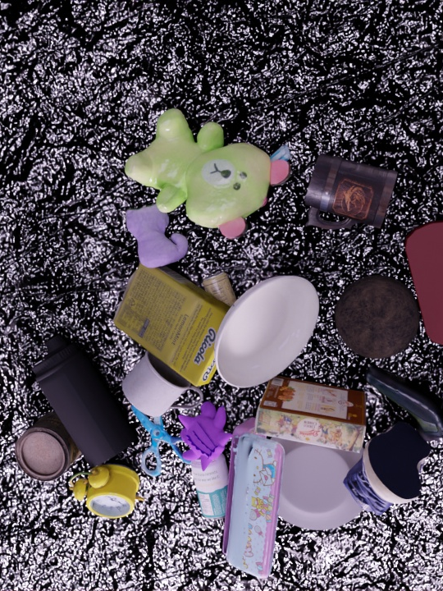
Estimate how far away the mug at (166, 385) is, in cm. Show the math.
Opposite edges: (142, 356), (200, 399)
Real span parallel to the image plane ≈ 11.0 cm
Span in the image = √((200 − 142)² + (399 − 356)²) = 72 px
Focal length ≈ 750 px
Distance = focal length × real span ÷ span in the image = 750 × 11.0 ÷ 72 = 114.6 cm
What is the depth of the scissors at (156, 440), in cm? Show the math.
Opposite edges: (130, 404), (155, 477)
Real span parallel to the image plane ≈ 12.1 cm
Span in the image = √((155 − 130)² + (477 − 404)²) = 77 px
Distance = focal length × real span ÷ span in the image = 750 × 12.1 ÷ 77 = 117.9 cm
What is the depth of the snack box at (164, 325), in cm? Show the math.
Opposite edges: (118, 307), (215, 369)
Real span parallel to the image plane ≈ 17.0 cm
Span in the image = √((215 − 118)² + (369 − 307)²) = 115 px
Distance = focal length × real span ÷ span in the image = 750 × 17.0 ÷ 115 = 110.9 cm
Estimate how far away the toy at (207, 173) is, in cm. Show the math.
Opposite edges: (129, 157), (262, 207)
Real span parallel to the image plane ≈ 19.8 cm
Span in the image = √((262 − 129)² + (207 − 157)²) = 142 px
Distance = focal length × real span ÷ span in the image = 750 × 19.8 ÷ 142 = 104.6 cm
